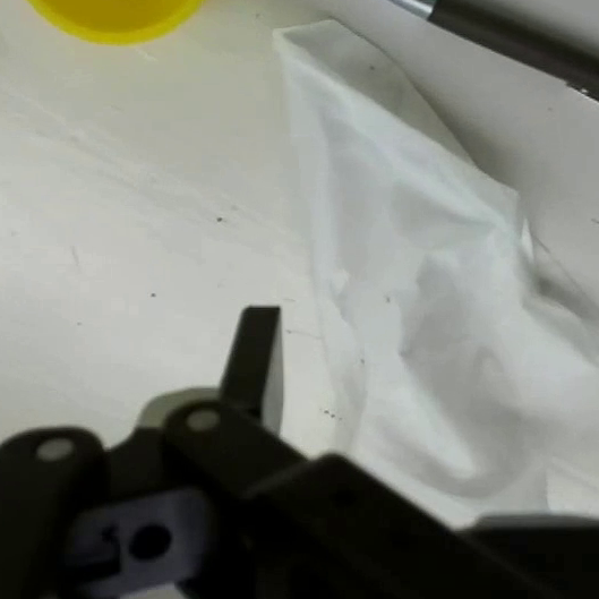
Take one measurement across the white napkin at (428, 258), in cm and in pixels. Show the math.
Actual span: about 8.5 cm
Edge pixels: (322, 336), (516, 194)
Span in the image = sqrt((516 - 322)^2 + (336 - 194)^2) = 240 px
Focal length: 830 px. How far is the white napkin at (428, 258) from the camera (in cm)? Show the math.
Depth = focal length * actual span / span in the image = 830 * 8.5 / 240 = 29.4 cm
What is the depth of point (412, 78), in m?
0.278
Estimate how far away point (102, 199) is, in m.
0.280
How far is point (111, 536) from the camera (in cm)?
11.0
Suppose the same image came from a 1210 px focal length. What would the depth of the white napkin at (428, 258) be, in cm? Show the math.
Depth = focal length * actual span / span in the image = 1210 * 8.5 / 240 = 42.9 cm
